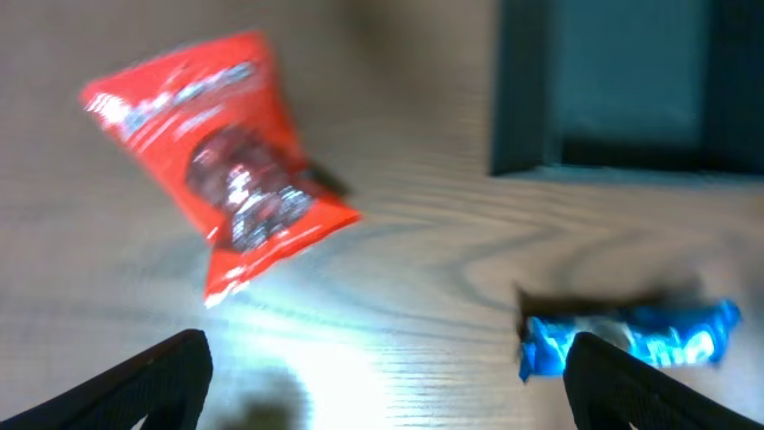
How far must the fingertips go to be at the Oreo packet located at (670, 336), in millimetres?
305 millimetres
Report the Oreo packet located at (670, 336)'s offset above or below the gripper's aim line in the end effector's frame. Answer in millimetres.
down 141 millimetres
